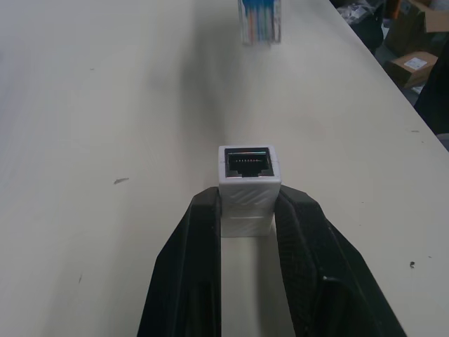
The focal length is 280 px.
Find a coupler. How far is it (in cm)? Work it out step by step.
Pixel: (249, 177)
Opposite edges: (219, 191), (278, 191)
Apparent span = 278 - 219 = 59 px
Actual span: about 1.9 cm
Depth = focal length * actual span / apparent span = 280 * 1.9 / 59 = 9.0 cm
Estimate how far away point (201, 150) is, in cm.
13.9
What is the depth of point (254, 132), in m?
0.149
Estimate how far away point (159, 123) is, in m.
0.153
